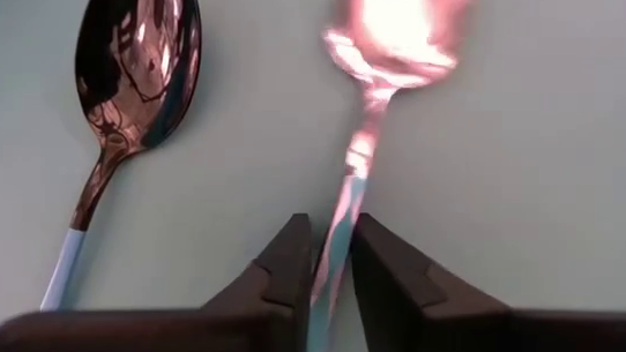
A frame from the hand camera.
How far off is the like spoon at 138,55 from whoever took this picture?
roughly 9.5 centimeters

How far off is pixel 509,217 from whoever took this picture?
roughly 11.3 centimeters

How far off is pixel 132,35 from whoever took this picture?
roughly 9.4 centimeters

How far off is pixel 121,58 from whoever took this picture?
roughly 9.5 centimeters

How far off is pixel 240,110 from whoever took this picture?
roughly 11.1 centimeters

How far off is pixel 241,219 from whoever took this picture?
roughly 11.0 centimeters

